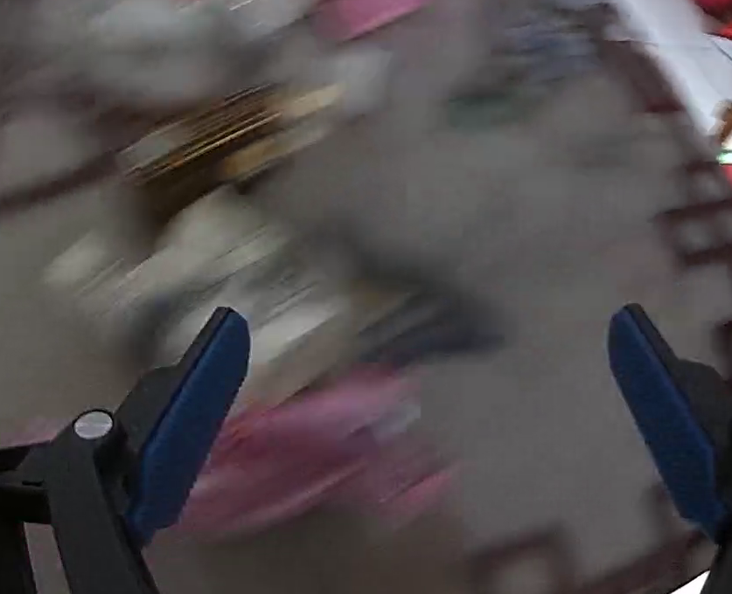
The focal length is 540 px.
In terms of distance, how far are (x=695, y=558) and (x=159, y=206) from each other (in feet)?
0.903

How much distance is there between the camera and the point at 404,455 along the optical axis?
0.637 ft

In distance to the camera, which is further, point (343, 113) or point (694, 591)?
point (343, 113)

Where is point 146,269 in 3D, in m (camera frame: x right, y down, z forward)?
(-0.091, -0.008, 0.211)

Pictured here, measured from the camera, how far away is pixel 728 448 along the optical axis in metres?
0.068

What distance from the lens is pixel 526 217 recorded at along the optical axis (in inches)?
9.58

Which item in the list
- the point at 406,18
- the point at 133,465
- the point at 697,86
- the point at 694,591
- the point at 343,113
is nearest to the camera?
the point at 133,465

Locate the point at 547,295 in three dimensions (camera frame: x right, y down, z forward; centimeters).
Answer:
(7.8, 0.1, 22.7)

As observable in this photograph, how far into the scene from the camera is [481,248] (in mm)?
234

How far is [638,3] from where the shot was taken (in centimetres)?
162.3

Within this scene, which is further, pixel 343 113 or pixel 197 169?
pixel 343 113

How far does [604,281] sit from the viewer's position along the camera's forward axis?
23.3cm

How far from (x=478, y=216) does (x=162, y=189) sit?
14.1cm

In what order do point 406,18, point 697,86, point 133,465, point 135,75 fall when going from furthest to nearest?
1. point 697,86
2. point 406,18
3. point 135,75
4. point 133,465

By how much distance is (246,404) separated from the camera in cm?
19.5

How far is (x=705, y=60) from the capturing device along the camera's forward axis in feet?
5.035

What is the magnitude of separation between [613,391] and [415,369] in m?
0.085

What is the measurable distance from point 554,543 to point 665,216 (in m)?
0.178

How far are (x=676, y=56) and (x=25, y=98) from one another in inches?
76.30

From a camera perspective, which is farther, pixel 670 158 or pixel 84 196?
pixel 670 158

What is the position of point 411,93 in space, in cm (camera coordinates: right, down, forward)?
(2.3, -10.6, 26.7)

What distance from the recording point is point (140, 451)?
7.8 centimetres

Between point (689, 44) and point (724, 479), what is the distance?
2.098m
